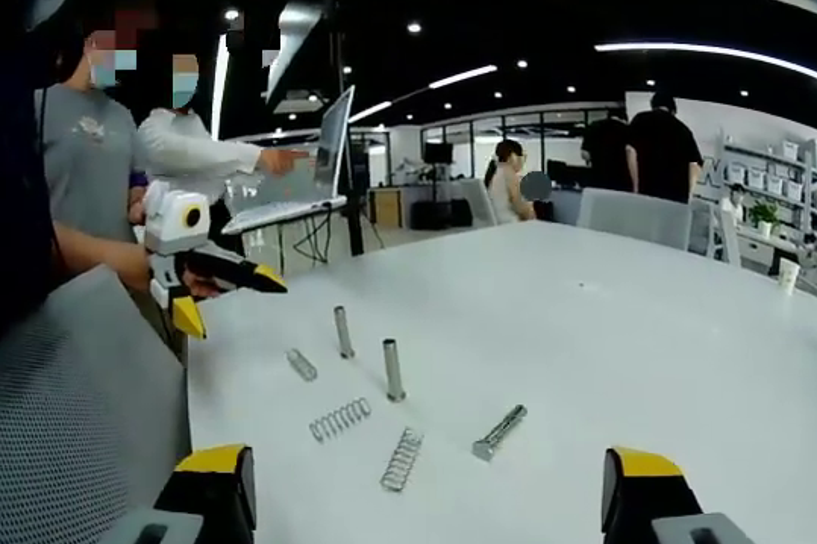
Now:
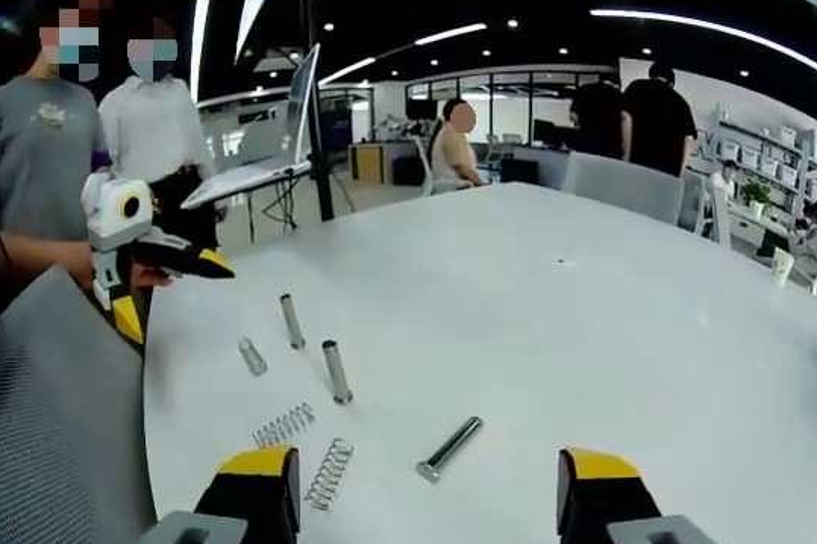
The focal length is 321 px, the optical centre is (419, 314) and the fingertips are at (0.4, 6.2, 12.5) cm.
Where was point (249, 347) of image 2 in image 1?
[298, 357]
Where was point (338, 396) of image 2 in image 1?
[392, 394]
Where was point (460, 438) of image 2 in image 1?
[510, 422]
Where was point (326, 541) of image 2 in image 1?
[394, 518]
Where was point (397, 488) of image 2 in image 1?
[456, 467]
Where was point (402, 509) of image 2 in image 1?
[462, 484]
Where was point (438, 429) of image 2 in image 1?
[489, 417]
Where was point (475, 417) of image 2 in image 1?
[520, 405]
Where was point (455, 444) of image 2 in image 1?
[505, 428]
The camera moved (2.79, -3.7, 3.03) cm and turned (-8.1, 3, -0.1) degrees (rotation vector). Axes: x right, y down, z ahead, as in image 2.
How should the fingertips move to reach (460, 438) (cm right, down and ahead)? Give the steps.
Same point in image 1: (510, 422)
Lens distortion: small
With the camera's turn undone = (510, 422) rotated by (8.1, -3, 0.1) degrees = (489, 373)
Disparity in y = 373 - 438 = -65 px
Pixels from centre = 373 - 314 = 59 px
Depth = (focal length × move down - pixels from centre × move ahead) / disparity = (321 × (-3.7) - 59 × 3.03) / (-65) = (-1187.7 - 178.77) / (-65) = -1366.47 / (-65) = 21.0 cm
Right of the camera ≈ 2.9 cm
Down from the camera ≈ 8.7 cm
Offset = (right, down, depth) - fingertips = (2.9, 8.7, 21.0) - (0.4, 6.2, 12.5) = (2.5, 2.5, 8.5) cm
Between the fingers? no
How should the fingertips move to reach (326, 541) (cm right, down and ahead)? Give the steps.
Same point in image 1: (394, 518)
Lens distortion: too large to triangulate
Estimated depth ≈ 15.1 cm
Right of the camera ≈ -5.5 cm
Down from the camera ≈ 13.7 cm
Offset = (right, down, depth) - fingertips = (-5.5, 13.7, 15.1) - (0.4, 6.2, 12.5) = (-5.9, 7.5, 2.6) cm
Between the fingers? no
